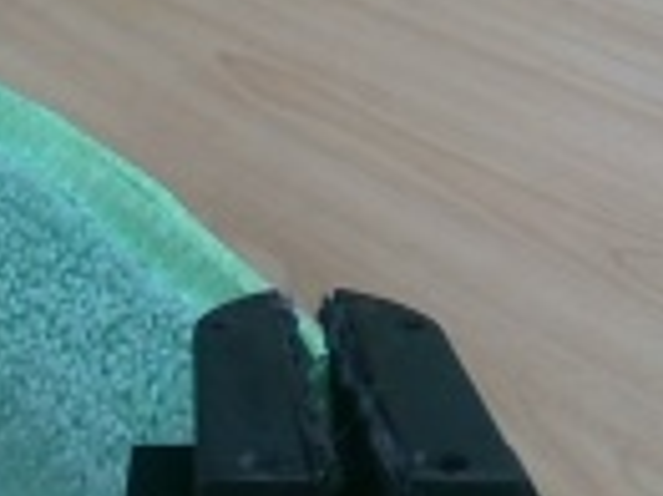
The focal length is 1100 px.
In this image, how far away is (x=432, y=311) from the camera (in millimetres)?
245

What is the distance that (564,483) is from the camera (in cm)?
21.2

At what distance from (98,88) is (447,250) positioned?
112 mm

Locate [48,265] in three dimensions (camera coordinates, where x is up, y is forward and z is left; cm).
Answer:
(-0.2, 11.5, 3.0)

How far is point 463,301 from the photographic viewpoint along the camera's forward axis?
247 millimetres

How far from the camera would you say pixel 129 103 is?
0.985 ft

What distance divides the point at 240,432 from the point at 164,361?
0.076ft

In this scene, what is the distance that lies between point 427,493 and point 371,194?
20.2 cm

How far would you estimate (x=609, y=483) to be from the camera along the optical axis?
21.3cm

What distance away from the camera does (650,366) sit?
23.4 centimetres

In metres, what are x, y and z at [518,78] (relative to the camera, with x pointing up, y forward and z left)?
(0.045, 0.309, -0.050)

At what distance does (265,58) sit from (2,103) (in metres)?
0.179

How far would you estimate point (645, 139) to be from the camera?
290 millimetres

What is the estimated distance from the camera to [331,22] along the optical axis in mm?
329

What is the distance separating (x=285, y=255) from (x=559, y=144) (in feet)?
0.261

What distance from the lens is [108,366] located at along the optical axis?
0.340ft

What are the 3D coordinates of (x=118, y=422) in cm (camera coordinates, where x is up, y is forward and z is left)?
(-1.6, 10.0, 2.0)

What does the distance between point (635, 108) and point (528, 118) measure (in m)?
0.028
